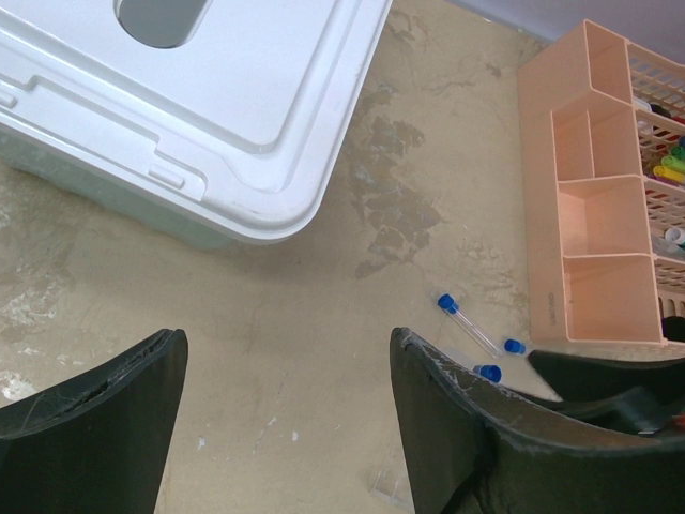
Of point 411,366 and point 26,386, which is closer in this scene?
point 411,366

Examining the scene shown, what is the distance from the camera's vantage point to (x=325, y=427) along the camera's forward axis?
0.363 metres

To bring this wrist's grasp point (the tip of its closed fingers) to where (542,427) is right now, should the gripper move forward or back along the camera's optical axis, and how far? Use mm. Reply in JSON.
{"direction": "back", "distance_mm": 73}

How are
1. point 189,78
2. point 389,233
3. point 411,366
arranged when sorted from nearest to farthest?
1. point 411,366
2. point 189,78
3. point 389,233

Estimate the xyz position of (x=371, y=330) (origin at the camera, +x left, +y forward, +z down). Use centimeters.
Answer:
(-2.5, 40.0, 6.3)

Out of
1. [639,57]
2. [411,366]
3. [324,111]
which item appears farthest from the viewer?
[639,57]

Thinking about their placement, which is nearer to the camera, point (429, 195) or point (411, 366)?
point (411, 366)

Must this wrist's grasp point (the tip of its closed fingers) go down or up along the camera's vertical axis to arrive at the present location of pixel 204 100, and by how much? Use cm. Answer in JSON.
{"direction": "up", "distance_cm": 10.0}

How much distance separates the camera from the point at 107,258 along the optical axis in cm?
31.7

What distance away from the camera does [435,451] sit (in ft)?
0.316

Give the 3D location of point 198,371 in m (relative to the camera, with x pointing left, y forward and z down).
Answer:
(0.106, 0.329, 0.083)

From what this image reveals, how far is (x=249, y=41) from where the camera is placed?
227mm

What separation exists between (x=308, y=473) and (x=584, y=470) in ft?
1.110

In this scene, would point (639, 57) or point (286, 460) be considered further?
point (639, 57)

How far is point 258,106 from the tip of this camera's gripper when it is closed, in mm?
127

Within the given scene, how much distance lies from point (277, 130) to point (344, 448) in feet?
0.852

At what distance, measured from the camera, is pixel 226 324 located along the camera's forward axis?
345mm

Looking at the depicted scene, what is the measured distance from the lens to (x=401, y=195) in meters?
0.445

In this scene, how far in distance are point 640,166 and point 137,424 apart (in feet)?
1.701

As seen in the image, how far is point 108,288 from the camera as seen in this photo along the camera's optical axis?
313 mm

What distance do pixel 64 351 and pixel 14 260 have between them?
0.228 feet

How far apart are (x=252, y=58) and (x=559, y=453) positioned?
223 millimetres

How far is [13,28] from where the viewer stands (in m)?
0.181

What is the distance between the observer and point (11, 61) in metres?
0.177

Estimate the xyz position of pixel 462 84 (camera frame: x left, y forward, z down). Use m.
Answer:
(-0.132, 0.517, -0.190)

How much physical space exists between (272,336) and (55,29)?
24.4 centimetres

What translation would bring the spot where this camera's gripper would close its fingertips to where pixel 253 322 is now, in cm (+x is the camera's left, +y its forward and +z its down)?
(5.2, 20.8, 2.5)
